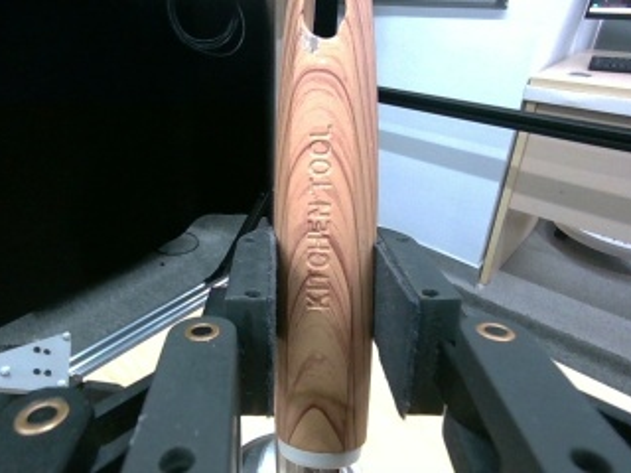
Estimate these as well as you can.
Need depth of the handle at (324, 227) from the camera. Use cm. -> 9.2 cm
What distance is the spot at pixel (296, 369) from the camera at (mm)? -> 95 mm
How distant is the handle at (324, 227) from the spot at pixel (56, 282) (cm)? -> 154.1 cm
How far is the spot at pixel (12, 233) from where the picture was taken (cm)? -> 118.8 cm
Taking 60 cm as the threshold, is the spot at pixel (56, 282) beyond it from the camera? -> yes
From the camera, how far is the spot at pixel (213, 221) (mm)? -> 1986 mm
